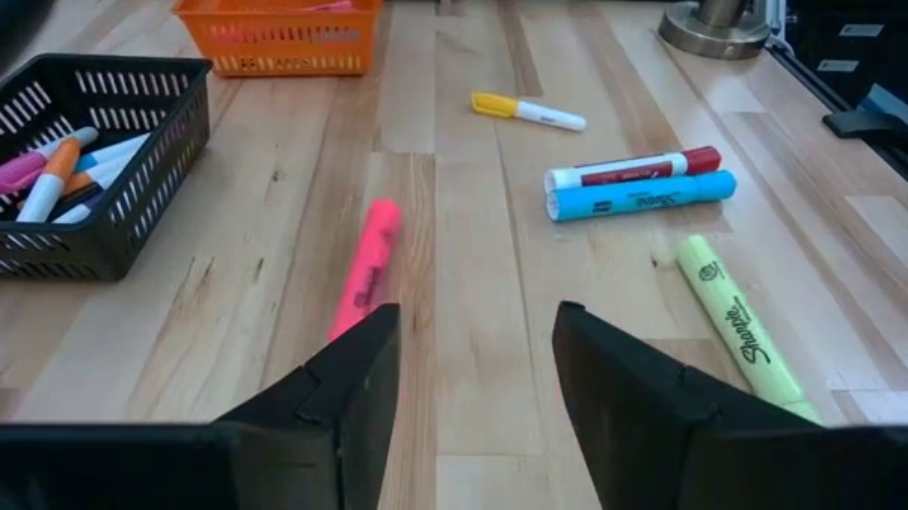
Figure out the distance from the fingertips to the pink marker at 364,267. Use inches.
5.8 inches

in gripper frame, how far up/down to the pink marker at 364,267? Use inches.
down by 1.6 inches

